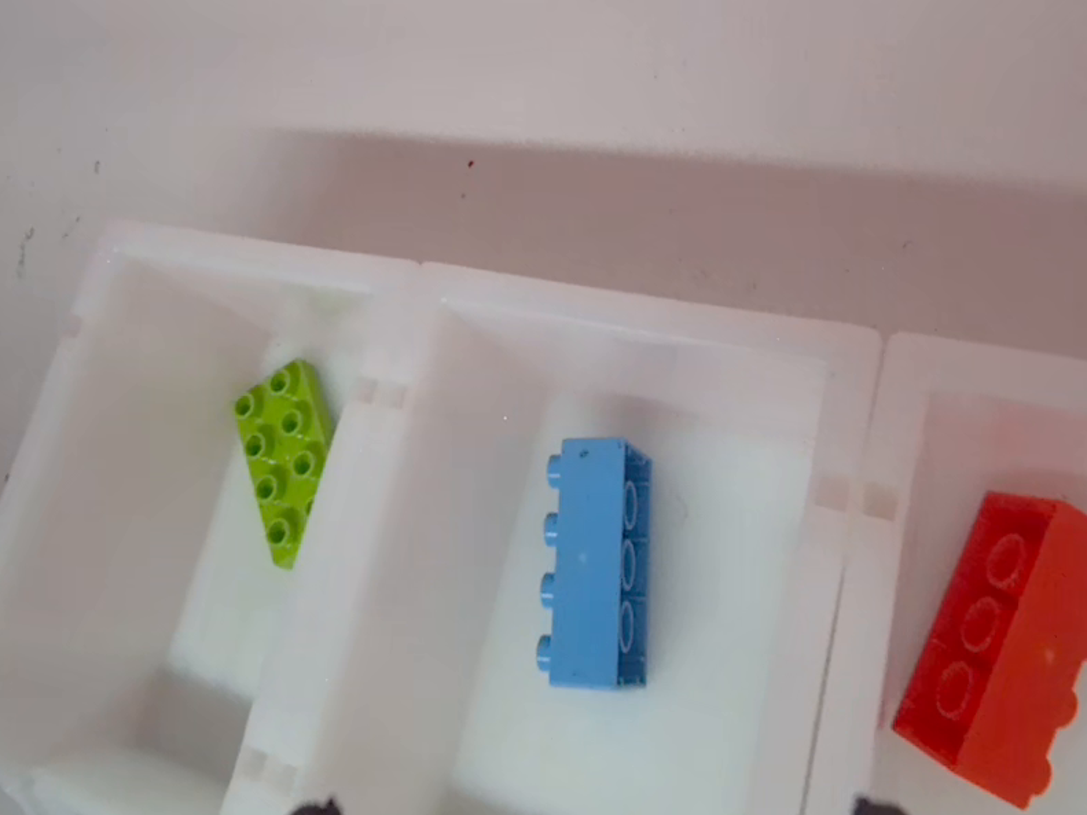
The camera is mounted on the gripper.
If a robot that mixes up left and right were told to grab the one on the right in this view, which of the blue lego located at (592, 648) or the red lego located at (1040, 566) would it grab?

the blue lego

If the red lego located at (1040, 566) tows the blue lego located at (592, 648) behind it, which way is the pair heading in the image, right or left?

right

